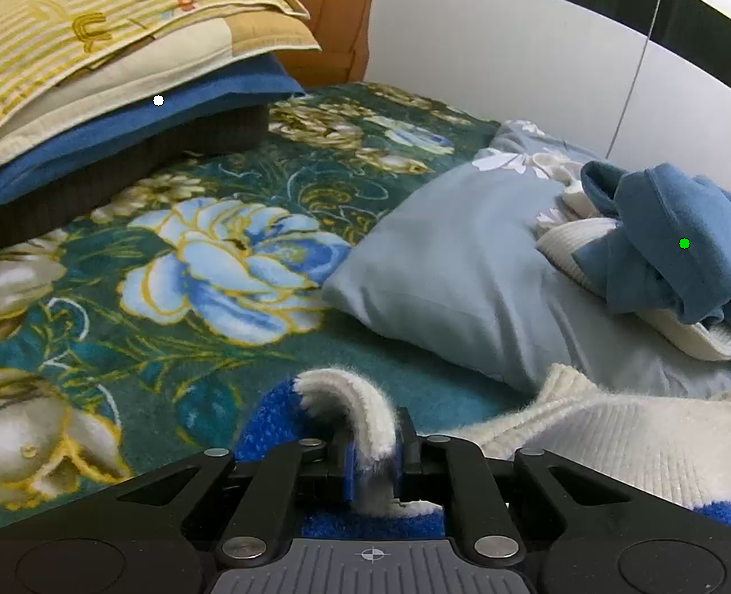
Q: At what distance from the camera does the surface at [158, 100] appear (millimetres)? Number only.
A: 302
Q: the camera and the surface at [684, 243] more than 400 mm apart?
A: No
